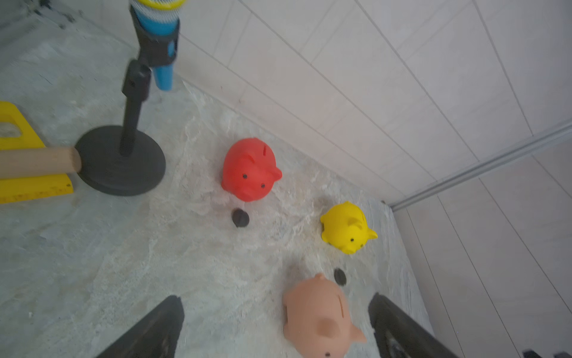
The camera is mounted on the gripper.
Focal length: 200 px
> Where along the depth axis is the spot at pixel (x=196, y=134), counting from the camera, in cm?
41.3 cm
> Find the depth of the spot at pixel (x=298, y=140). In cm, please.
63.2 cm
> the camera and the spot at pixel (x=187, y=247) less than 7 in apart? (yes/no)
no
